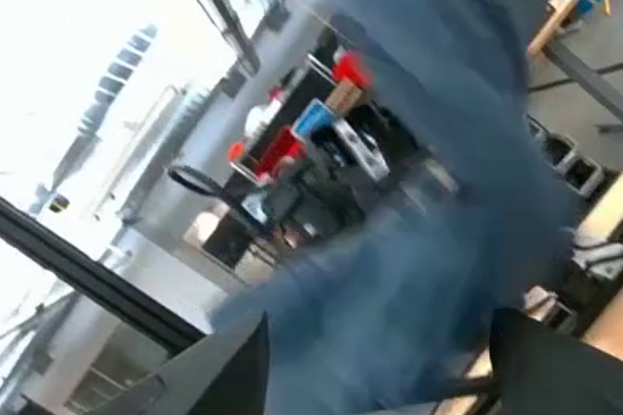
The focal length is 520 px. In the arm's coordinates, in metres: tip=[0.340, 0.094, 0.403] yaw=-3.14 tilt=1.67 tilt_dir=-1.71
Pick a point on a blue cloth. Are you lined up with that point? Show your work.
Blue cloth: at (436, 255)
Spot straight below the gripper: (400, 345)
Error right in the image ≈ 0.020 m
Error up in the image ≈ 0.002 m
Image right, in the arm's axes = (cos(yaw), sin(yaw)) = (cos(-3.14), sin(-3.14)) = (-1.000, -0.002)
Image up, in the arm's axes = (-sin(yaw), cos(yaw)) = (0.002, -1.000)
Move = error right × image right + error up × image up = 0.020 × (-1.000, -0.002) + 0.002 × (0.002, -1.000) = (-0.020, -0.002) m
Target = tip + move = (0.340, 0.094) + (-0.020, -0.002) = (0.320, 0.092) m
Length of the move = √((-0.020)² + (-0.002)²) = 0.02010 m
Lined up (within 0.02 m)? 0.02010 ≥ 0.02, so no
